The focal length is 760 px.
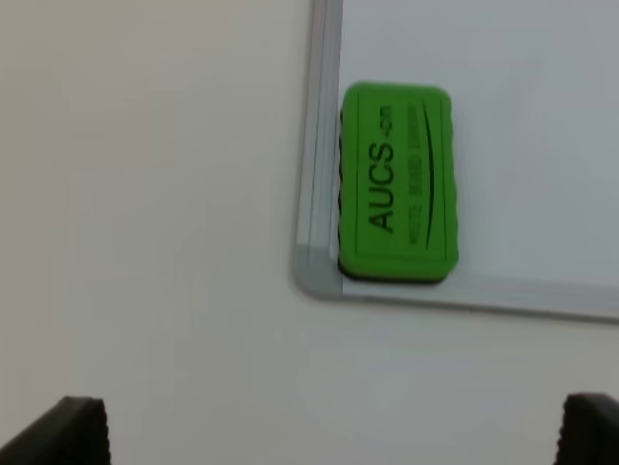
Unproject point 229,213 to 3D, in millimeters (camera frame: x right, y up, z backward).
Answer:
(-42, 10, -396)

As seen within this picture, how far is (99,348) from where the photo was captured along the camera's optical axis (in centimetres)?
36.8

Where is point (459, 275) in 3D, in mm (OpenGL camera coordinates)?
(78, -23, -395)

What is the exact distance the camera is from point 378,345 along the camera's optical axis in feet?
1.25

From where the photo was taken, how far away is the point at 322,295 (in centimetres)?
38.4

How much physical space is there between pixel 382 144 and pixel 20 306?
0.20 m

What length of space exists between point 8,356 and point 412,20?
287 millimetres

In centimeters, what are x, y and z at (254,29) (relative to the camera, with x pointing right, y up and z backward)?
(-3.2, 11.7, -43.7)

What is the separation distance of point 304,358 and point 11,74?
21.8cm

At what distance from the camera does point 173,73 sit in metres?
0.42

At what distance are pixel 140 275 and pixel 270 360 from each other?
7.8 cm

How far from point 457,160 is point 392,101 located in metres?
0.05

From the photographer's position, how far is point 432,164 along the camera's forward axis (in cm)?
38.6

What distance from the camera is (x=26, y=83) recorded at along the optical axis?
41.1 cm

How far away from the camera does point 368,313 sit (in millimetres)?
385

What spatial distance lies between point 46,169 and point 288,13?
16.3 centimetres

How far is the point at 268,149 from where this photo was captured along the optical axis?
410mm

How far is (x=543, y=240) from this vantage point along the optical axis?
0.41m
